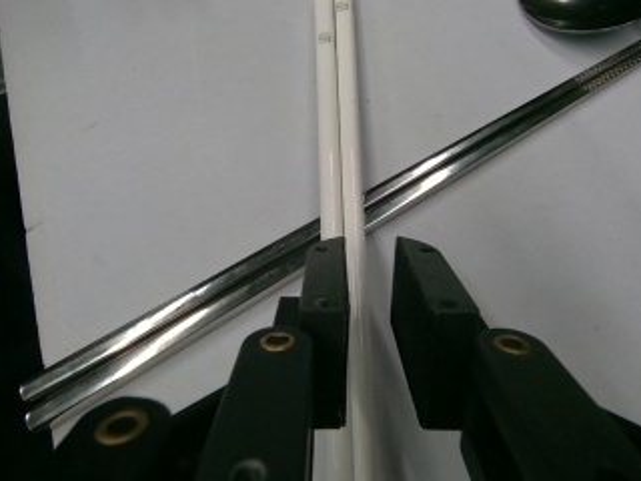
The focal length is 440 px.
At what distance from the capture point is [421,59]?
0.536 feet

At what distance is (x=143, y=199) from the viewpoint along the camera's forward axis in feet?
0.502

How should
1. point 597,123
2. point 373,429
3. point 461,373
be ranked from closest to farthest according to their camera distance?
point 461,373 < point 373,429 < point 597,123

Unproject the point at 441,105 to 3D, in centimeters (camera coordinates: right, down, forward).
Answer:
(4.3, -4.8, 15.3)

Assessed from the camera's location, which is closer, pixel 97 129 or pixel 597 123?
pixel 597 123

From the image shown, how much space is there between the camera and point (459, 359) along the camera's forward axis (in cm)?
7.0

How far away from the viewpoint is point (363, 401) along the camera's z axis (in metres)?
0.096

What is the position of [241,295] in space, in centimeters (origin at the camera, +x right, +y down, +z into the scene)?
(-2.4, 1.7, 13.3)

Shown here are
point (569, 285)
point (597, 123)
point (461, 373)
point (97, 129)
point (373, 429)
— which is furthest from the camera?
point (97, 129)

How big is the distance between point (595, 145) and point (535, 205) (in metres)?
0.031

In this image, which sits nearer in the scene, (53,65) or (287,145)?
(287,145)

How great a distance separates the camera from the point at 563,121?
0.144 meters

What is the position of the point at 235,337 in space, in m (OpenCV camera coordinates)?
(-0.025, 0.029, 0.129)

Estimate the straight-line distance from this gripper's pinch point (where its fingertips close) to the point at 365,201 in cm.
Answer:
3.1

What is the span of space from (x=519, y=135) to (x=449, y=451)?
100mm

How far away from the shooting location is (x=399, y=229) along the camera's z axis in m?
0.135

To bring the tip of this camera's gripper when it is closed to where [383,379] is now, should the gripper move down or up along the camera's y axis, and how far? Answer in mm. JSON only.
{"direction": "down", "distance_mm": 25}

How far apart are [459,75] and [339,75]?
44 millimetres

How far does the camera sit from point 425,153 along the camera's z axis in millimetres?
146

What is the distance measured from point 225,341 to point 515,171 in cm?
10.5

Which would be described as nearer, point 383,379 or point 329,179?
point 383,379

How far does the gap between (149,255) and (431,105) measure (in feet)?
0.360

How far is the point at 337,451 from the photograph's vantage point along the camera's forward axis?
0.093 metres

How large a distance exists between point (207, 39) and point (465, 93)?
4.26 inches

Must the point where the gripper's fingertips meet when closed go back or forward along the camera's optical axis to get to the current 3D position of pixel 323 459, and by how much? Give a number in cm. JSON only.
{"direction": "back", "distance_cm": 1.8}

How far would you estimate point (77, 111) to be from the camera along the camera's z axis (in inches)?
6.90

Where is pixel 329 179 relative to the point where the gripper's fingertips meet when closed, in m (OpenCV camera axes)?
(-0.007, -0.026, 0.029)
